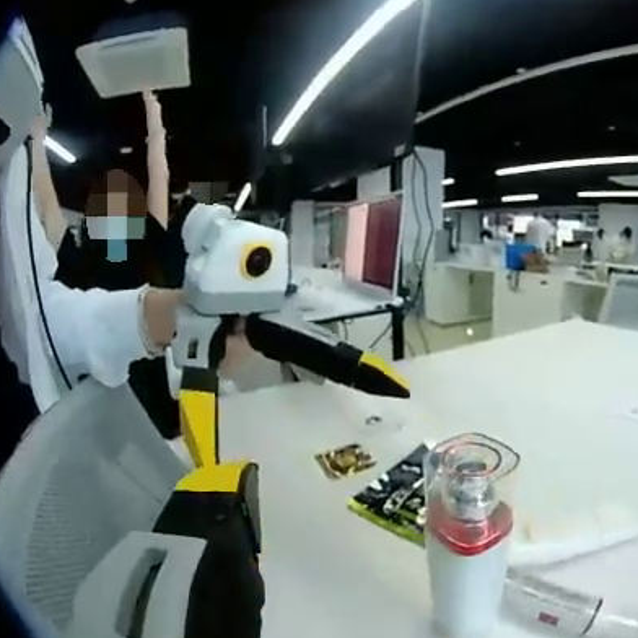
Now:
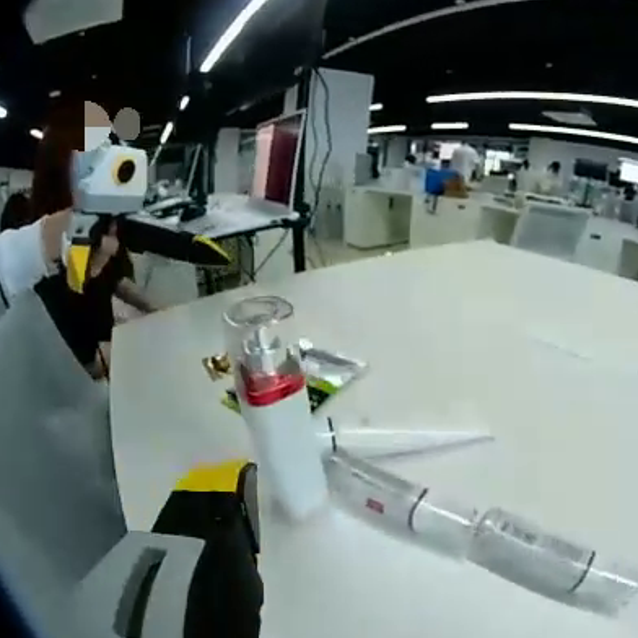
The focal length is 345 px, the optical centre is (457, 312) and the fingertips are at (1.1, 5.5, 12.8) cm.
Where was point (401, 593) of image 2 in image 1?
out of view
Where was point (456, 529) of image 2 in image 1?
[634, 634]
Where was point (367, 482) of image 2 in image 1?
[542, 599]
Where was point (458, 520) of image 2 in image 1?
[636, 625]
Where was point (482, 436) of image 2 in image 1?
[635, 536]
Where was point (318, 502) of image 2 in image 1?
[485, 620]
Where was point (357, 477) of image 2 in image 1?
[531, 595]
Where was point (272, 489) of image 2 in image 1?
[438, 614]
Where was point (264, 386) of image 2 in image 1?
[472, 537]
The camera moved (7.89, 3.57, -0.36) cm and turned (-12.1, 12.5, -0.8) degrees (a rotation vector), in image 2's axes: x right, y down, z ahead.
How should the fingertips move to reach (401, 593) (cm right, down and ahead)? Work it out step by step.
Same point in image 1: out of view, so can't triangulate
Estimated depth ~ 16.8 cm
Right of the camera ~ -3.7 cm
Down from the camera ~ 18.4 cm
From the fingertips = (right, down, depth) - fingertips = (-3.7, 18.4, 16.8) - (1.1, 5.5, 12.8) = (-4.8, 12.9, 4.0) cm
If I closed now, would that point be between the fingertips? no
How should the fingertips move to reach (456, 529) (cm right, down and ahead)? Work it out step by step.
Same point in image 1: (634, 634)
Lens distortion: too large to triangulate
Estimated depth ~ 20.2 cm
Right of the camera ~ -0.1 cm
Down from the camera ~ 14.8 cm
From the fingertips = (right, down, depth) - fingertips = (-0.1, 14.8, 20.2) - (1.1, 5.5, 12.8) = (-1.2, 9.3, 7.4) cm
If I closed now, would that point be between the fingertips? no
